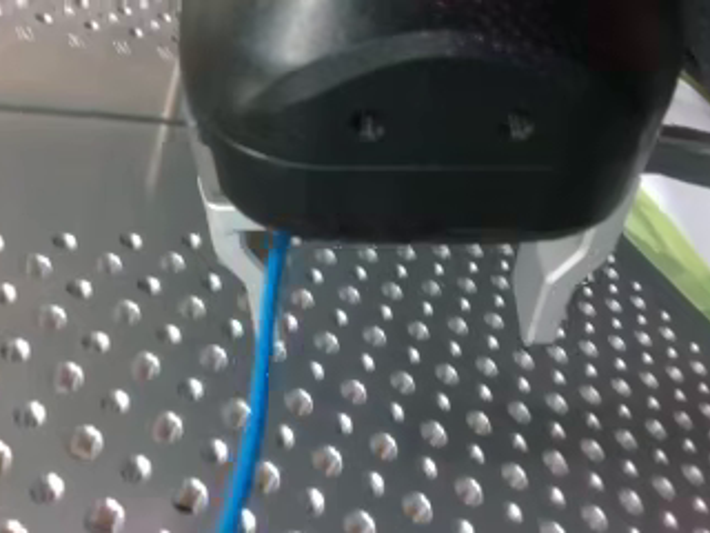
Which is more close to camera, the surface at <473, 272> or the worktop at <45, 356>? The worktop at <45, 356> is closer.
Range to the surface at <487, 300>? Somewhere near 27.5 centimeters.
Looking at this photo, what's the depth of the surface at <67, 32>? 29.7 centimeters, roughly.
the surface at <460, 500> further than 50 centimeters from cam nope
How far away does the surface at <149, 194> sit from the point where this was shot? It's 23.9 centimeters away.
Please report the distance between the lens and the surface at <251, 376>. Roughly 19.7 centimeters.
